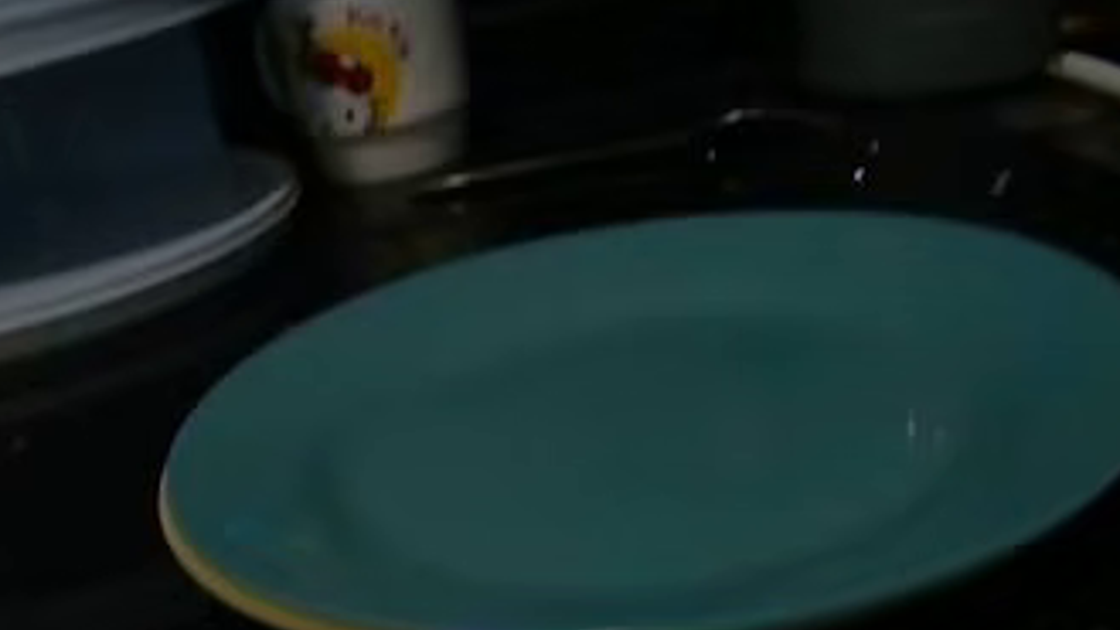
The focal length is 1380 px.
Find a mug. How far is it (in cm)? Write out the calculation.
Position in the image: (359, 56)
Opposite edges: (275, 92), (459, 61)
Apparent size = √((459 - 275)² + (92 - 61)²) = 187 px
True size ≈ 8.6 cm
Distance from the camera = focal length × true size / apparent size = 1380 × 8.6 / 187 = 63.5 cm
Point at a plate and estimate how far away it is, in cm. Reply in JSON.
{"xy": [679, 437], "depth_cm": 32.4}
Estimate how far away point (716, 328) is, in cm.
37.7
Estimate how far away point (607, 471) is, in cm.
31.5
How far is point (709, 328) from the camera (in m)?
0.377
